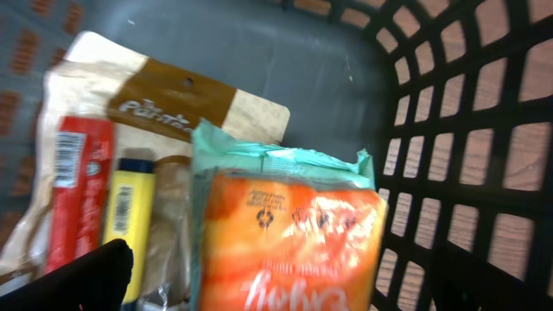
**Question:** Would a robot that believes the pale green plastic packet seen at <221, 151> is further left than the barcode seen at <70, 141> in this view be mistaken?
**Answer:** yes

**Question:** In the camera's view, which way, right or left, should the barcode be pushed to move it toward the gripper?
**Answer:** right

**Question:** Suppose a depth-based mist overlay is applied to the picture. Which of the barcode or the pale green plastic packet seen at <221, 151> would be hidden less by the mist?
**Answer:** the pale green plastic packet

